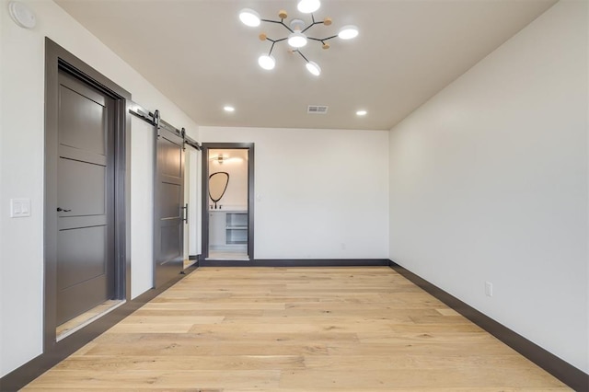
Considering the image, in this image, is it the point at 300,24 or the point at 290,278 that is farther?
the point at 290,278

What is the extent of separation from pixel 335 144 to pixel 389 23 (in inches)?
114

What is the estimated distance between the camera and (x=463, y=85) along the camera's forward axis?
2.74 metres

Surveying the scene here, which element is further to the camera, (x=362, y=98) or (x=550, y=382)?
(x=362, y=98)

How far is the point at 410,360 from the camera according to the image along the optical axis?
6.30ft

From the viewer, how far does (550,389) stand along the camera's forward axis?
1.63 m

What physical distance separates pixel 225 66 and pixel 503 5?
231 cm

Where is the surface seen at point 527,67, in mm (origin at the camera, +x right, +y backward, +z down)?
(1827, -2008, -1006)

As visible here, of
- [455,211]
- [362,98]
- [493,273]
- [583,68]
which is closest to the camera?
[583,68]

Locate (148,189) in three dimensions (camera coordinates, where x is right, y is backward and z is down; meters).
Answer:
(-1.72, -3.02, -0.08)

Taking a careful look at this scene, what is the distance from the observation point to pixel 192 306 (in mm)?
2898

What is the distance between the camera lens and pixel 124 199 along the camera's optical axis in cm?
257

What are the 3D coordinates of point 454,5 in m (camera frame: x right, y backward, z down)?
(1.12, -1.80, -1.33)

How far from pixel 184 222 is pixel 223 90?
211 centimetres

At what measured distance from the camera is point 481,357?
1966mm

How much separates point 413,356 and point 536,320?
3.08 feet

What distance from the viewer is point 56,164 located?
183cm

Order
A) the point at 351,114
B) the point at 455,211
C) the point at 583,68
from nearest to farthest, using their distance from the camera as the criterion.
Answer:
the point at 583,68
the point at 455,211
the point at 351,114

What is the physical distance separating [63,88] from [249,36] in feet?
5.03

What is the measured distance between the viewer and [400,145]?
4.38 meters

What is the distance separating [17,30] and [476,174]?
147 inches

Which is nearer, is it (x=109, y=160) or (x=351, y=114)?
(x=109, y=160)

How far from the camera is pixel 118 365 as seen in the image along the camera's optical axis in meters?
1.85
